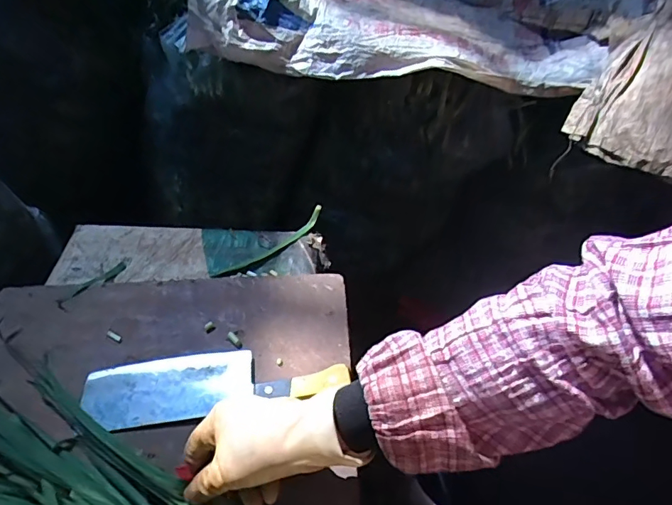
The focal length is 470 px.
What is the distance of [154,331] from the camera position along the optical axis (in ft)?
1.735

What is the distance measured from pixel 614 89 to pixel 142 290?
66.9 cm

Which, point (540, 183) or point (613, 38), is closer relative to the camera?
point (613, 38)

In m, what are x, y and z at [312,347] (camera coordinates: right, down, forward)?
(-0.025, 0.104, 0.514)

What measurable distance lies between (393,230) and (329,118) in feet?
0.817

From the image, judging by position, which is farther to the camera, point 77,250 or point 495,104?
point 495,104

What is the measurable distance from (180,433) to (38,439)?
0.444 ft

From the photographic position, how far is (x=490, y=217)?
862 mm

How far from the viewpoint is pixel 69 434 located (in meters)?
0.451

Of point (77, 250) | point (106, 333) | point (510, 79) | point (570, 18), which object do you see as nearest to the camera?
point (106, 333)

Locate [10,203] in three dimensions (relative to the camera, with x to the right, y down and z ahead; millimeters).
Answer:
(-543, -81, 781)

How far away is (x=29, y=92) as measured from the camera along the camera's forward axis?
0.870 meters

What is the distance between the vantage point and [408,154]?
766 mm

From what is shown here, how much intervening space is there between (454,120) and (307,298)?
0.341 metres

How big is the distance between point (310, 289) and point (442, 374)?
0.256 metres

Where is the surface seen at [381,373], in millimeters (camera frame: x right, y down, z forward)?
(33, 89, 346)

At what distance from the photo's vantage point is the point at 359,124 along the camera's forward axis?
794mm

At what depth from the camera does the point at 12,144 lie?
0.912 m

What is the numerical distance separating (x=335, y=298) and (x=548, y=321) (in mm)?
281

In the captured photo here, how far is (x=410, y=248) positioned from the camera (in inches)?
36.62

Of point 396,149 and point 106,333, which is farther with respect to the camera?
point 396,149

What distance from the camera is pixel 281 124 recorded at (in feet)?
2.709

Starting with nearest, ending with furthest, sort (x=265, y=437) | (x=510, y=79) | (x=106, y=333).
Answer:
(x=265, y=437), (x=106, y=333), (x=510, y=79)
